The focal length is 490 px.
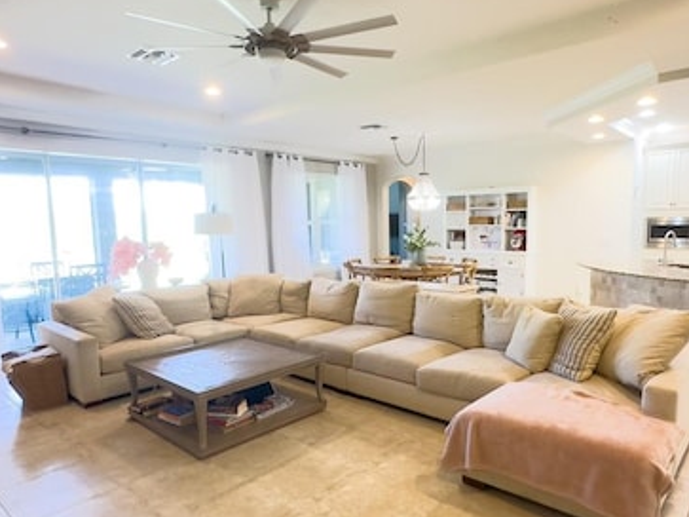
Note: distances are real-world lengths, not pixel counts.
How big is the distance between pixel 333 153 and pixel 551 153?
3346 mm

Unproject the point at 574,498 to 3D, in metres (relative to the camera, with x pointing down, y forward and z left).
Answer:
(1.05, 2.06, -1.00)

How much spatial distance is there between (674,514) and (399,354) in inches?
71.3

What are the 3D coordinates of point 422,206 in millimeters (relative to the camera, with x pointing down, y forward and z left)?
(-628, 5989, -965)

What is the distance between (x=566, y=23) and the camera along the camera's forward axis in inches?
126

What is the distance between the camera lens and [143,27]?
334 cm

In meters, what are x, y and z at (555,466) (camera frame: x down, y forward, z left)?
(0.93, 2.11, -0.94)

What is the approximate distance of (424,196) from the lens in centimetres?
593

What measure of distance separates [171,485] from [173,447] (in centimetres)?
46

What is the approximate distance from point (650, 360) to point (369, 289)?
7.84ft

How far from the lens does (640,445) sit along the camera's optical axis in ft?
6.40

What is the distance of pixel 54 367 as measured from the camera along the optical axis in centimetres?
374

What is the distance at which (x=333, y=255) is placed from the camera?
8.43 metres

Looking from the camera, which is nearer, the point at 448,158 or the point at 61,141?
the point at 61,141

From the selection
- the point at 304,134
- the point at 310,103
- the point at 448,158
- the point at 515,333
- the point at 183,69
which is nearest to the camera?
the point at 515,333

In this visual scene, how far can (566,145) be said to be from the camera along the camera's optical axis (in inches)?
270

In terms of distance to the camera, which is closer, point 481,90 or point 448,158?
point 481,90

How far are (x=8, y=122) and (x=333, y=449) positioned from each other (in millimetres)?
4576

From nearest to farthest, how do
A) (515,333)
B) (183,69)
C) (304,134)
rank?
(515,333) < (183,69) < (304,134)

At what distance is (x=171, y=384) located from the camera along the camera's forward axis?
3.03m

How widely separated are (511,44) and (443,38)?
48 centimetres

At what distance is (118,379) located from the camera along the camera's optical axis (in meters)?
3.83

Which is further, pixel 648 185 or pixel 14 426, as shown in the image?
pixel 648 185
